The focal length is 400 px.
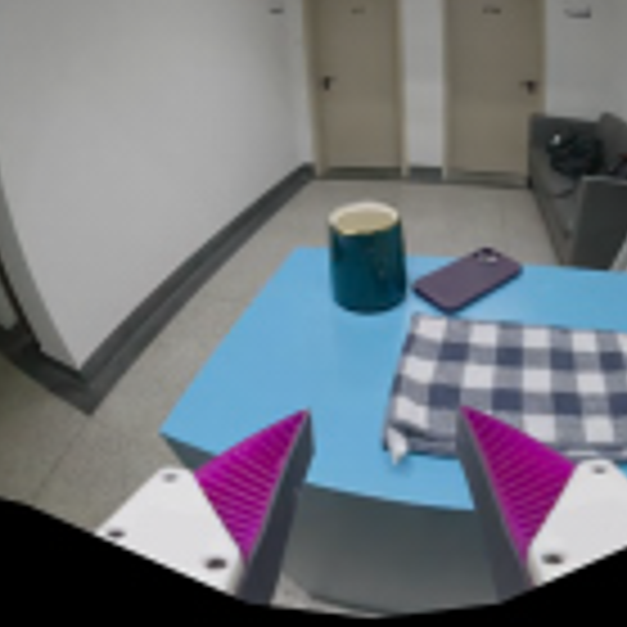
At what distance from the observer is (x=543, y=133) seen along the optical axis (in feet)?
9.318

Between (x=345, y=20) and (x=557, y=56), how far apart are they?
2.094 meters

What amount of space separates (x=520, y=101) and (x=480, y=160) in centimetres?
73.3

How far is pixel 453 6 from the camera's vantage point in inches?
103.47

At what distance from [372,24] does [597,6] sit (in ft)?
7.463

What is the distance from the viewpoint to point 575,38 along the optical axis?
2320 mm

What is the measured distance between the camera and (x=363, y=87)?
3.408m

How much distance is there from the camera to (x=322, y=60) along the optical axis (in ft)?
11.043

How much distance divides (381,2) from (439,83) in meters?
1.019

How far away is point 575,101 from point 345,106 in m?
2.306

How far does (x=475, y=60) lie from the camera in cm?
287.3

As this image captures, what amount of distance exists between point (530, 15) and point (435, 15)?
0.924m

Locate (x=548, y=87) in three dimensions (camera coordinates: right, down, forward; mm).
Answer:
(2115, -2046, 2717)

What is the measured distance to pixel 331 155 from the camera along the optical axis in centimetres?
391.2

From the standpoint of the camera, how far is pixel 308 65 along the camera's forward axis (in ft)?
10.943

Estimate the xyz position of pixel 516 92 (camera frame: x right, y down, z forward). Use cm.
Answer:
(185.3, -204.2, 290.4)

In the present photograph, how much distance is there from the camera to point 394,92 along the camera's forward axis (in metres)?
3.328

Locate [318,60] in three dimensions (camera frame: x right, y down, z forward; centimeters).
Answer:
(-3.6, -249.9, 337.8)
